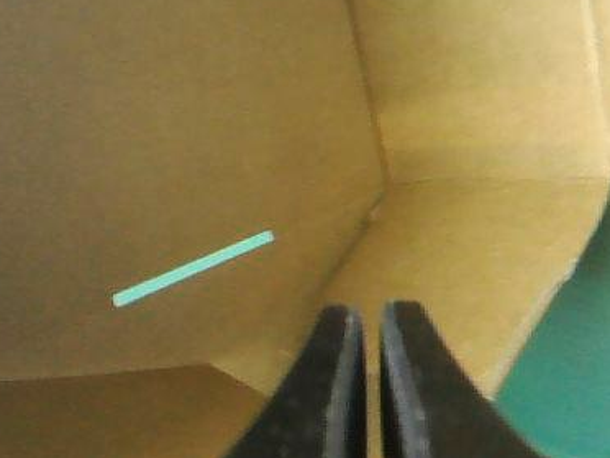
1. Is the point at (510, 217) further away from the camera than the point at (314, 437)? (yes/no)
yes
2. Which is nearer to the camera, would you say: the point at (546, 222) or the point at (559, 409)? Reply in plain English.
The point at (546, 222) is closer.
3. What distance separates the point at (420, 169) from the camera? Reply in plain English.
It's 31.9 cm away.
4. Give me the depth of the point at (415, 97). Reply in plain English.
It's about 30.8 cm away.
